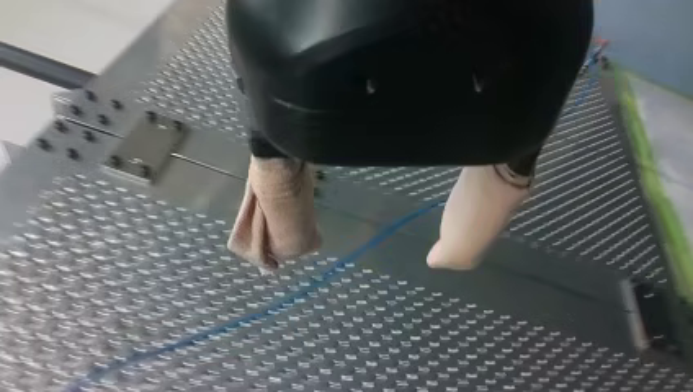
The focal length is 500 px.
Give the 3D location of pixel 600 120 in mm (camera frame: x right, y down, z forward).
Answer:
(457, -168, 918)

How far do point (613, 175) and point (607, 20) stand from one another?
25.65 inches

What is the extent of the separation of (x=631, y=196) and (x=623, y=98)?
1.108 feet

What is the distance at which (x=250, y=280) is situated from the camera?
18.65 inches

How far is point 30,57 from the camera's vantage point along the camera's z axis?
0.622 metres

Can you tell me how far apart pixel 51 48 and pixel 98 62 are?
6.6cm

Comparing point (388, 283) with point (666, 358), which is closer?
point (388, 283)

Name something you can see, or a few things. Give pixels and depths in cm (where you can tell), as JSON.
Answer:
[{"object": "table", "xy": [123, 270], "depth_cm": 44.1}, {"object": "blue cable", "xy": [263, 314]}]

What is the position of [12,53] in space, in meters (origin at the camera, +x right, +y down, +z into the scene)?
(-0.424, -0.198, 0.618)

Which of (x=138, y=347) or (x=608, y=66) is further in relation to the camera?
(x=608, y=66)

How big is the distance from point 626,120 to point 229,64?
74.4 centimetres

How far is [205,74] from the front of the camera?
657 millimetres

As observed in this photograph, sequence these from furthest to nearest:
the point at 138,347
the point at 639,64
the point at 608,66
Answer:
the point at 639,64 → the point at 608,66 → the point at 138,347

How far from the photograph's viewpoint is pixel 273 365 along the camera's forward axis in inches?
16.71

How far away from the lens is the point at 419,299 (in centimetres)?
51.9

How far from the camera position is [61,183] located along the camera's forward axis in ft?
1.568

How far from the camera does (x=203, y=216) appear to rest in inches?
19.88

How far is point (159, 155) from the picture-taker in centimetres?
53.5
